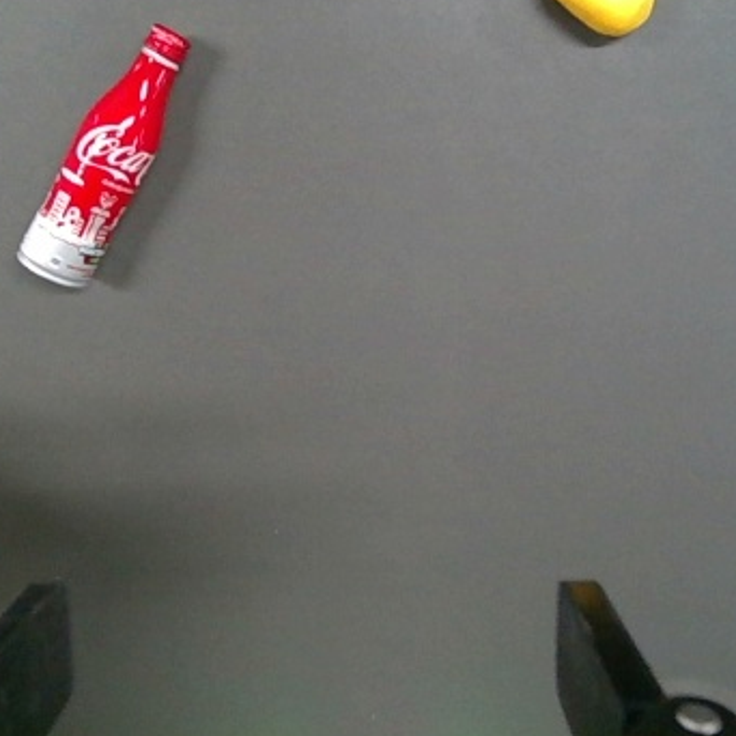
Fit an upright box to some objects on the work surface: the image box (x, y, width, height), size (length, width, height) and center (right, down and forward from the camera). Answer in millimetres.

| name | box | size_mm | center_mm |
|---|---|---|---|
| red coca-cola bottle | [17, 24, 172, 264] | [185, 51, 48] | [-173, -143, 562] |

